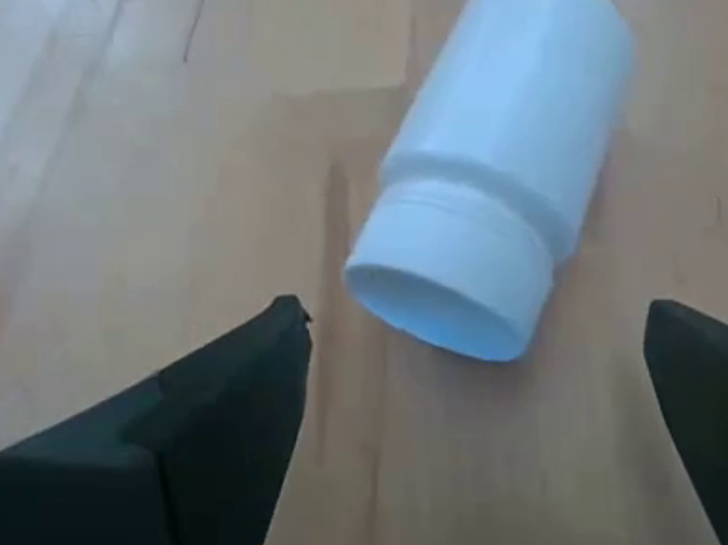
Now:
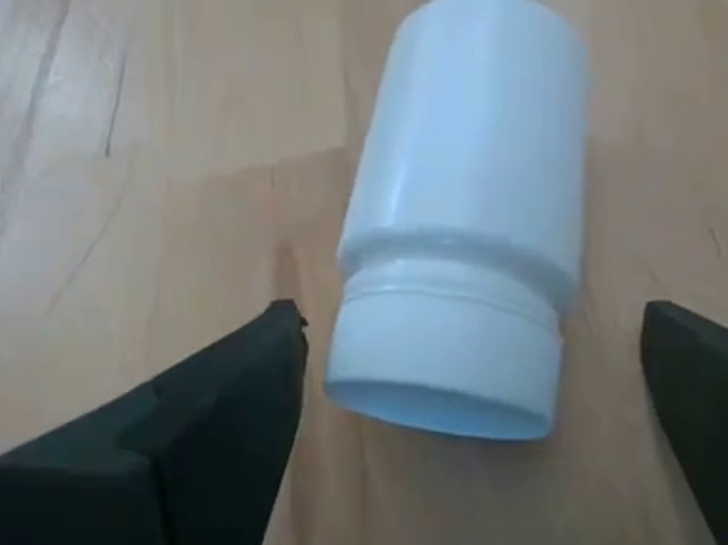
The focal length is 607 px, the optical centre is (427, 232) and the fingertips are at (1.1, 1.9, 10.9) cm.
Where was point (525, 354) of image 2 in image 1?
[516, 275]
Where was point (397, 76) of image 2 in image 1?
[457, 35]
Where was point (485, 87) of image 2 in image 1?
[535, 54]
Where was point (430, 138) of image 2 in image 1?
[477, 87]
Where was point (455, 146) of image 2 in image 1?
[497, 96]
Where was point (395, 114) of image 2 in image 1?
[449, 64]
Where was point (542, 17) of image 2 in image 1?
[598, 5]
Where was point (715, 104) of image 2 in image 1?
out of view
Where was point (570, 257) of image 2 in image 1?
[575, 208]
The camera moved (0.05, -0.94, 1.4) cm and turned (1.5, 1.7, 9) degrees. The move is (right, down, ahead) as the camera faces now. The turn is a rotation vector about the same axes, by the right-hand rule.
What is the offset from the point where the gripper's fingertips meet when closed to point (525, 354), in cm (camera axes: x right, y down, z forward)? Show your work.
Match in image 1: (516, 275)
Lens distortion: small
Corrected for the turn = (516, 275) rotated by (-1.5, -1.7, -9) degrees = (505, 278)
Parallax in y = 278 - 354 = -76 px
Pixels from centre = 278 - 232 = 46 px
Depth = (focal length · move down - pixels from centre · move ahead) / parallax = (607 · (-0.94) - 46 · 1.4) / (-76) = (-570.58 - 64.4) / (-76) = -634.98 / (-76) = 8.4 cm
Right of the camera = (x - centre x) · depth / focal length = (525 - 427) · 8.4 / 607 = 1.4 cm
Down from the camera = (y - centre y) · depth / focal length = (354 - 232) · 8.4 / 607 = 1.7 cm
Offset = (right, down, depth) - fingertips = (1.4, 1.7, 8.4) - (1.1, 1.9, 10.9) = (0.3, -0.2, -2.5) cm
Is that point where the fingertips would close? maybe
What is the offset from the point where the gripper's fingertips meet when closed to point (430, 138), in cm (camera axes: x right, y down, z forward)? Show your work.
Match in image 1: (477, 87)
Lens distortion: small
Corrected for the turn = (477, 87) rotated by (-1.5, -1.7, -9) degrees = (437, 99)
Parallax in y = 99 - 138 = -39 px
Pixels from centre = 99 - 232 = -133 px
Depth = (focal length · move down - pixels from centre · move ahead) / parallax = (607 · (-0.94) - (-133) · 1.4) / (-39) = (-570.58 - (-186.2)) / (-39) = -384.38 / (-39) = 9.9 cm
Right of the camera = (x - centre x) · depth / focal length = (430 - 427) · 9.9 / 607 = 0.0 cm
Down from the camera = (y - centre y) · depth / focal length = (138 - 232) · 9.9 / 607 = -1.5 cm
Offset = (right, down, depth) - fingertips = (0.0, -1.5, 9.9) - (1.1, 1.9, 10.9) = (-1.1, -3.4, -1.0) cm
Is that point where the fingertips would close? no
